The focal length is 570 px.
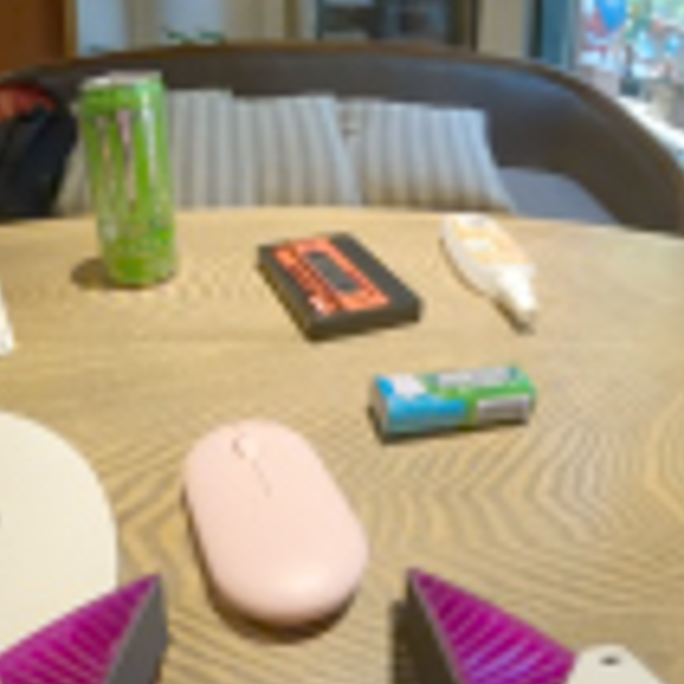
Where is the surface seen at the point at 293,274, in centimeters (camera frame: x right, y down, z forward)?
(-3.2, -4.6, 38.0)

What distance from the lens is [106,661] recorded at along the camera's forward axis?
9.9 centimetres

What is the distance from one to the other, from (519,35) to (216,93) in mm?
1403

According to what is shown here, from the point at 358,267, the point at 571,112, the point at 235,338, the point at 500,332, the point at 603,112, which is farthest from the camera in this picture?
the point at 571,112

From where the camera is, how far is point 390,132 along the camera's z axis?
1.17 meters

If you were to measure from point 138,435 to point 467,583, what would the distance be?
169mm

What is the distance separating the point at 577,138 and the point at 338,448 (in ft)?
4.24

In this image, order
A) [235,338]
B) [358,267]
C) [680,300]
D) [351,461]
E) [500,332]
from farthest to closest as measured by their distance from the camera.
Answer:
[680,300] → [358,267] → [500,332] → [235,338] → [351,461]

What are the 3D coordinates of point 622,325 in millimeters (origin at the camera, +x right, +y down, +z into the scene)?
(208, -14, 380)

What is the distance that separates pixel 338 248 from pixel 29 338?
22.9cm

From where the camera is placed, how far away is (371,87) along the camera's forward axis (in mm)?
1300

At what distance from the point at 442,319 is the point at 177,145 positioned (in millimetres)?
899

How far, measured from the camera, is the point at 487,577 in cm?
20.8

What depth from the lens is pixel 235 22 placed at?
236.5 cm

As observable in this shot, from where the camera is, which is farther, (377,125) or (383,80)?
(383,80)

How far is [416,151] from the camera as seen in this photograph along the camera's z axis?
3.693 ft

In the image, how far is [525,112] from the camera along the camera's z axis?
1.30 meters

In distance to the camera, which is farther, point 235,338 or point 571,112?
point 571,112

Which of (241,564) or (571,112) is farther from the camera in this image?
(571,112)

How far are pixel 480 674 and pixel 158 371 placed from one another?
0.835 ft

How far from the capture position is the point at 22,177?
1.03 meters

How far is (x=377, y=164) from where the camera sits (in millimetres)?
1106

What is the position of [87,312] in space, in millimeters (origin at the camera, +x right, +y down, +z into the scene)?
(-173, -21, 359)
